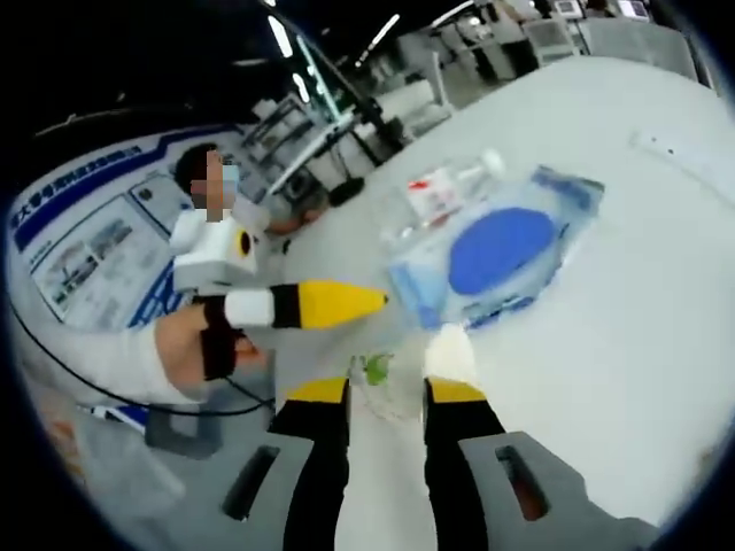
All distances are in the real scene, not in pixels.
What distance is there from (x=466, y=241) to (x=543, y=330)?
113mm

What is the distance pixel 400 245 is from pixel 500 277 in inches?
5.94

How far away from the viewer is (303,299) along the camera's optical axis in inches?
5.14

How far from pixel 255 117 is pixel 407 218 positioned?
4.797 meters

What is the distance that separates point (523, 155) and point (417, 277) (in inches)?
9.00

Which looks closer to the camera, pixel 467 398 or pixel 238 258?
pixel 467 398

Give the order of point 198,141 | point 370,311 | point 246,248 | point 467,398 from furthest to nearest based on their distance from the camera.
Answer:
point 198,141 > point 246,248 > point 370,311 > point 467,398

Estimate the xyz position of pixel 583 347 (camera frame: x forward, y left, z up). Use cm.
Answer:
(11.3, -13.4, -5.3)

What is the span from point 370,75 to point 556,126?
4.136 metres

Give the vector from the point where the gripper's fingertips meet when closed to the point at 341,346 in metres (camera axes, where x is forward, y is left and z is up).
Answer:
(0.130, 0.056, -0.031)

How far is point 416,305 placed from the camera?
7.92 inches

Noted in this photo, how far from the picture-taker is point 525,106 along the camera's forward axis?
34.6 cm

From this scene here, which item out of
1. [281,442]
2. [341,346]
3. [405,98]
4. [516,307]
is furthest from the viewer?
[405,98]

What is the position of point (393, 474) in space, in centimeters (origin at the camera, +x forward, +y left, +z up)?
(13.3, -0.9, -15.6)

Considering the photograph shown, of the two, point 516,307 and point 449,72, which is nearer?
point 516,307

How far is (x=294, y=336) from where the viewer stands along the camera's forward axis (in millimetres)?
324

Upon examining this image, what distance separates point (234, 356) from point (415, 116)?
1891 millimetres

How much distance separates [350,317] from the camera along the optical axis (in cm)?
13.2

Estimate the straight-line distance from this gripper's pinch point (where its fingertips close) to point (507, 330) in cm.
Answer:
8.8

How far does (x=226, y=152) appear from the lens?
3080mm

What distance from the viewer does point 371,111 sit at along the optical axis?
0.584m

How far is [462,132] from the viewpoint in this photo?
1.378 ft

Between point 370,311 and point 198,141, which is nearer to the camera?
point 370,311

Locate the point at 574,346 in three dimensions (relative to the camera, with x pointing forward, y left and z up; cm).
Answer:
(11.9, -12.9, -5.3)

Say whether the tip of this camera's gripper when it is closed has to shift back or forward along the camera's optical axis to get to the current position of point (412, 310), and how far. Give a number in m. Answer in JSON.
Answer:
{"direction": "forward", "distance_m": 0.071}

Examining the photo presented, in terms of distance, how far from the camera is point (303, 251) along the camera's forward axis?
50.7 cm

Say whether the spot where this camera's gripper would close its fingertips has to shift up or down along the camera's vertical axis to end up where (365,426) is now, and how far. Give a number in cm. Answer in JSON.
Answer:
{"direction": "down", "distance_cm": 8.0}
